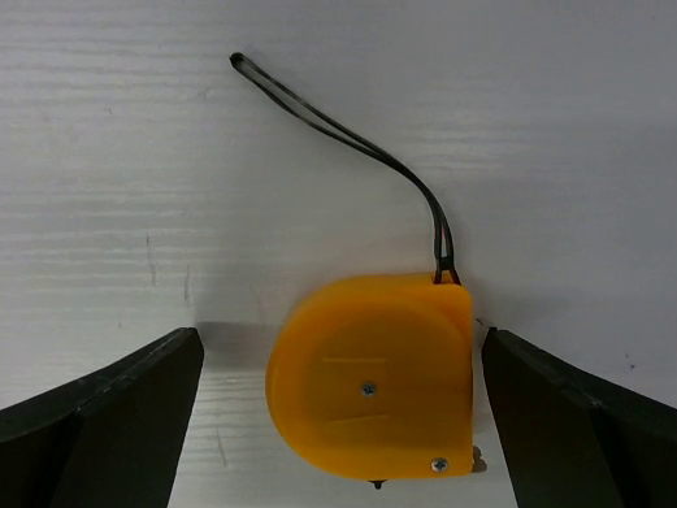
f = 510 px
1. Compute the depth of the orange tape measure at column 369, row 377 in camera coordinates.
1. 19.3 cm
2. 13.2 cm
2
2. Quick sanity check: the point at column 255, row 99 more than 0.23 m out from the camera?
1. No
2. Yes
1
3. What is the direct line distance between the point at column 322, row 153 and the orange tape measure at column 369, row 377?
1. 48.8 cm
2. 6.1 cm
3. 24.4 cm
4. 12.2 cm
2
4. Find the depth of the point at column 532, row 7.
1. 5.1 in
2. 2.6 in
1
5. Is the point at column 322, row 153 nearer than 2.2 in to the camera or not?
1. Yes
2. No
2
